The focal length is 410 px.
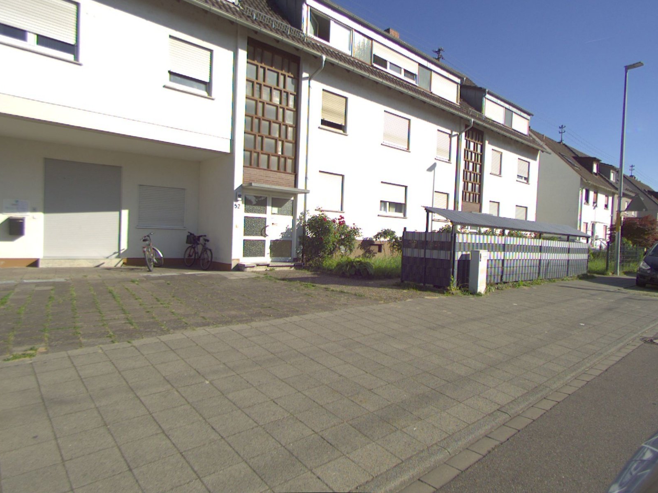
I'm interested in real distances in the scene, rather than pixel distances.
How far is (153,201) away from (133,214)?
735 mm

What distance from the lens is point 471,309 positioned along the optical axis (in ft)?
24.5

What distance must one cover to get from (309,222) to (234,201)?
8.02ft

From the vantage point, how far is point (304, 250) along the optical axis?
13567mm

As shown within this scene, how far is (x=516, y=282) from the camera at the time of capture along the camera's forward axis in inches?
442

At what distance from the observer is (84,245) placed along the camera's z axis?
11936mm

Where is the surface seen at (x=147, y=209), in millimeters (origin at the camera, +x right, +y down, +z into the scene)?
(-5708, -1125, 12826)

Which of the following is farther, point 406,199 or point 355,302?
point 406,199

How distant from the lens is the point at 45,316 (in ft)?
18.1

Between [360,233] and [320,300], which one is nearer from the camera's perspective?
[320,300]

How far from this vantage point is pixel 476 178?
21106 mm

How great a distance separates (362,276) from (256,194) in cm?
413

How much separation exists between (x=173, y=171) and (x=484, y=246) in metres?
9.68

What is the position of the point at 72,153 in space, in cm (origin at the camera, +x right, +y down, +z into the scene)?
(-732, -256, 1159)

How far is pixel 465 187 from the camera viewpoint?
20441 mm

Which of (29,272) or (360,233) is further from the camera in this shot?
(360,233)

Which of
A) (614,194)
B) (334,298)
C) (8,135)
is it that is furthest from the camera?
(614,194)

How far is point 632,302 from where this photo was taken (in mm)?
9847

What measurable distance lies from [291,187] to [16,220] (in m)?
7.43

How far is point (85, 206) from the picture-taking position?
1189 centimetres

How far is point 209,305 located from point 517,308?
19.0ft

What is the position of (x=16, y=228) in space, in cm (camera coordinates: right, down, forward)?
(-831, -46, 1081)

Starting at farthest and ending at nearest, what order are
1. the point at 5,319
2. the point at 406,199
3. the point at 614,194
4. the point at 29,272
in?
the point at 614,194, the point at 406,199, the point at 29,272, the point at 5,319
